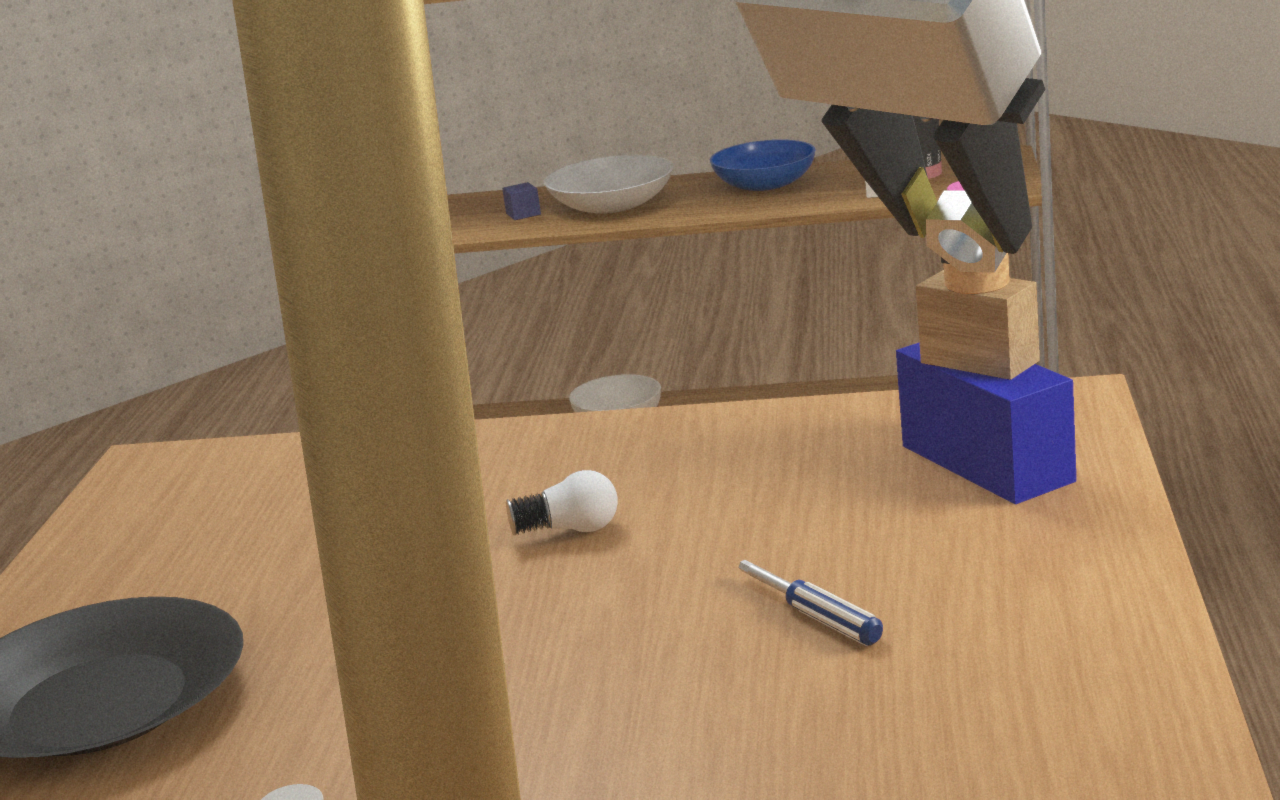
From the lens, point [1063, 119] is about 481 cm away.
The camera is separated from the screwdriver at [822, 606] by 112 cm.
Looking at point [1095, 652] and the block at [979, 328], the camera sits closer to point [1095, 652].
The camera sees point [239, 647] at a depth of 114 cm.
